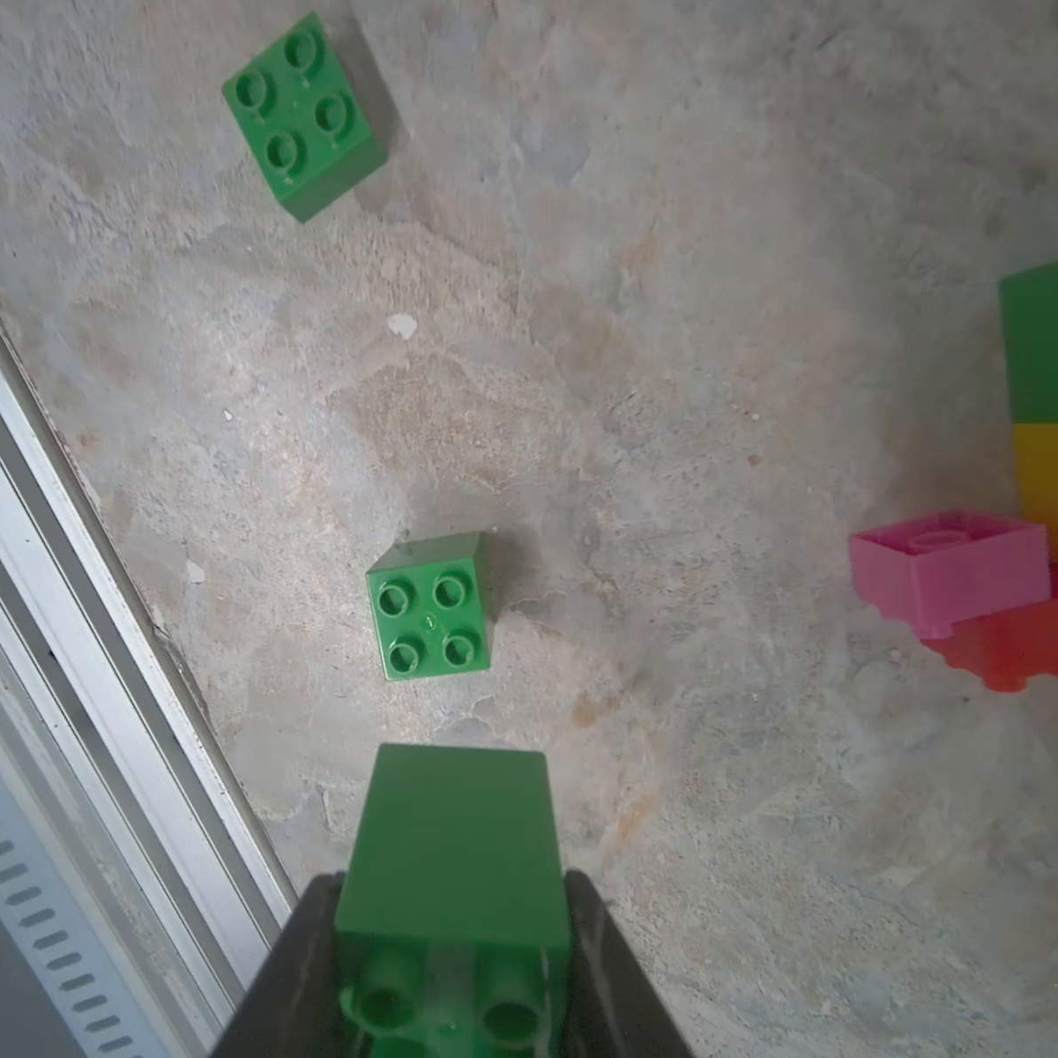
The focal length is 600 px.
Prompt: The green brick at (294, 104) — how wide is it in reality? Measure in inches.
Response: 1.3

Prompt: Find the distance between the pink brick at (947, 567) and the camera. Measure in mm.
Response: 159

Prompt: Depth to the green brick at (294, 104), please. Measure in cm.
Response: 16.9

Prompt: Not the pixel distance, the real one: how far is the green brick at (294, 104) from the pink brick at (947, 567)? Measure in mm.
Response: 215

